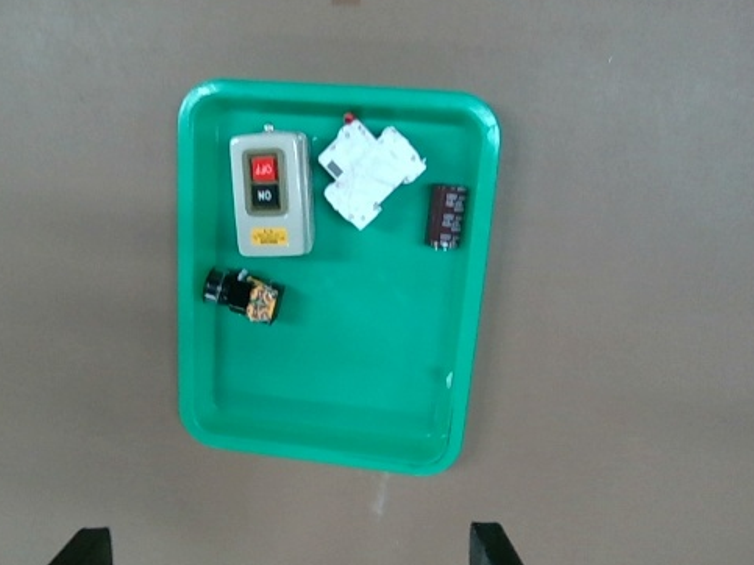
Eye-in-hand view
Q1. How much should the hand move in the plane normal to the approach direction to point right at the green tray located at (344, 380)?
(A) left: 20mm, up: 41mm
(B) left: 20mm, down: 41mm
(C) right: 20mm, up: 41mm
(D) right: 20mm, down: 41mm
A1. (D)

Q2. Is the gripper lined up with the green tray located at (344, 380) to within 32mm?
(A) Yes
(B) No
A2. (B)

